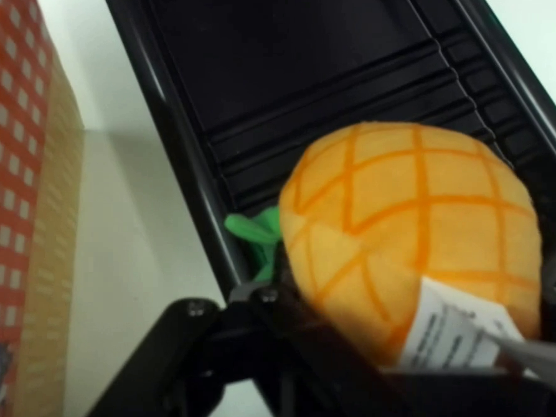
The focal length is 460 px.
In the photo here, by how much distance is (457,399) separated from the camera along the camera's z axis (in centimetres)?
8.7

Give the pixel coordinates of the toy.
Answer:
(418,214)

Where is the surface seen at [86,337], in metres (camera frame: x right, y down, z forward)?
(-0.084, 0.057, 0.203)

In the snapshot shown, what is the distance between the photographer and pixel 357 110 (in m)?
0.22

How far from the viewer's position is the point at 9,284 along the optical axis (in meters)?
0.13

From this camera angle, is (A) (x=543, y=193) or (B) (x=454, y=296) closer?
(B) (x=454, y=296)

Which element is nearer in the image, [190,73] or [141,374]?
[141,374]

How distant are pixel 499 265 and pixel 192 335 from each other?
0.247 feet

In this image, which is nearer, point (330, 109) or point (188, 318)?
point (188, 318)

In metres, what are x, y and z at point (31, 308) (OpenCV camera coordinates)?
(-0.080, 0.032, 0.151)

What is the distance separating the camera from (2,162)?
0.414 feet

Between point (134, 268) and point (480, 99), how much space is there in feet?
0.58

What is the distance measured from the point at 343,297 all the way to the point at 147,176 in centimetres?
13.5

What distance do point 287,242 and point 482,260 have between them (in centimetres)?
5.3

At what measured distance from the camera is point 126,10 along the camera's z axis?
8.24 inches

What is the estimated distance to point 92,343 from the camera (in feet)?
0.67

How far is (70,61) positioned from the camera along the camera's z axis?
0.24 metres

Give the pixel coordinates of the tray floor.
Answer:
(268,45)

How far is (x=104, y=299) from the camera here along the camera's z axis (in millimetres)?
207
